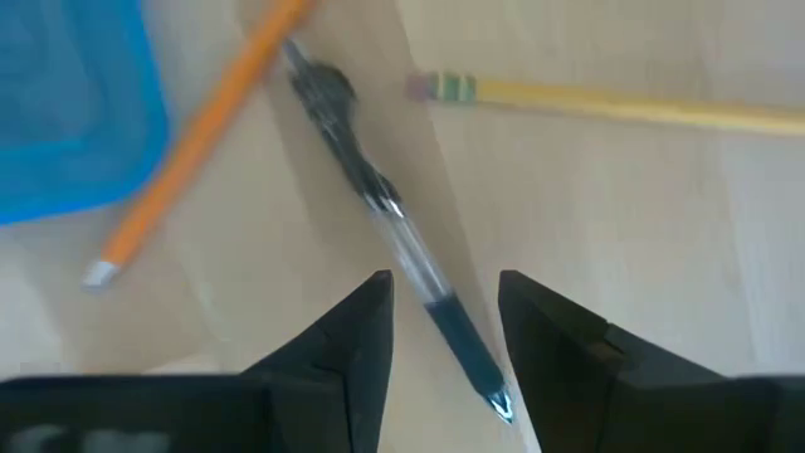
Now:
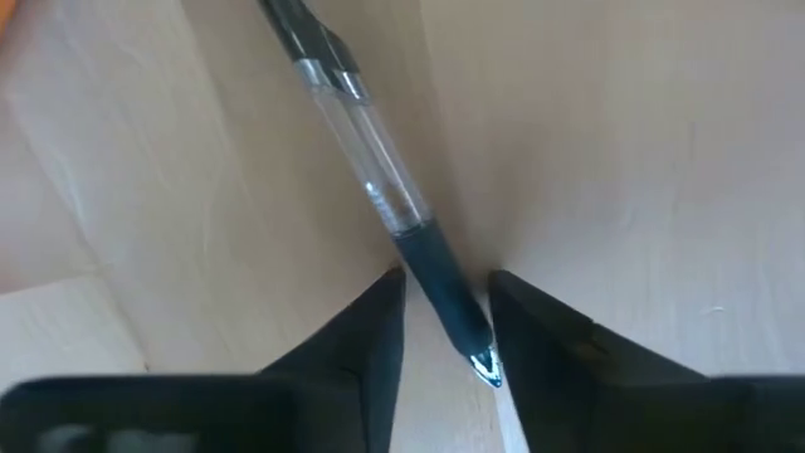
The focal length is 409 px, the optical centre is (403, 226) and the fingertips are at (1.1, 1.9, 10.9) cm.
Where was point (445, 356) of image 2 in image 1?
[474, 410]
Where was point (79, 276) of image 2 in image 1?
[203, 348]
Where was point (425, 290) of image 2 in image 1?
[450, 345]
